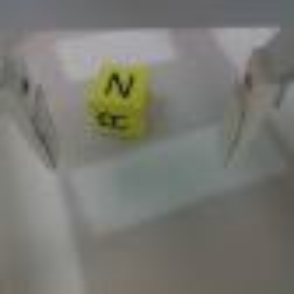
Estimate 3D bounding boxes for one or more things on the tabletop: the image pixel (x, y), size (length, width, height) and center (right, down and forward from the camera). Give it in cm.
- yellow letter cube: [120, 99]; [3.6, 3.6, 3.5]; [-1.6, -3.0, 25.4] cm

